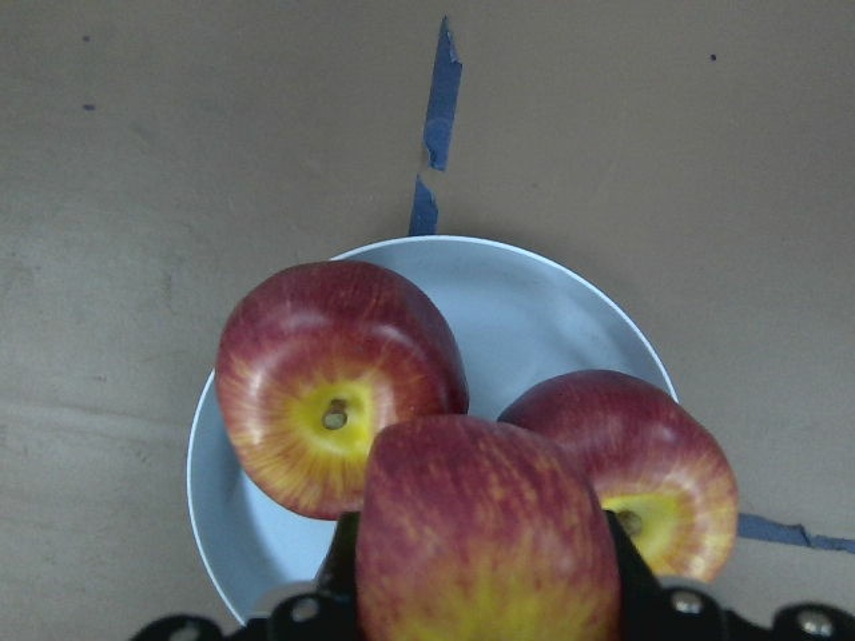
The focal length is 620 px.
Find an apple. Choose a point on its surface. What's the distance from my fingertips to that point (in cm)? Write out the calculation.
Where the fingertips would meet: pixel (477, 548), depth: about 16.0 cm
Apple: pixel (337, 353), depth: about 16.5 cm
Forward = object depth - fingertip depth = 16.5 - 16.0 = 0.5 cm
Right of the fingertips: about -3.7 cm
Down from the fingertips: about -5.0 cm
Distance = sqrt(forward^2 + right^2 + down^2) = sqrt(0.5^2 + (-3.7)^2 + (-5.0)^2) = 6.2 cm
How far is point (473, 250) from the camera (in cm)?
21.2
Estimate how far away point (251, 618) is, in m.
0.105
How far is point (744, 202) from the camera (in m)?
0.228
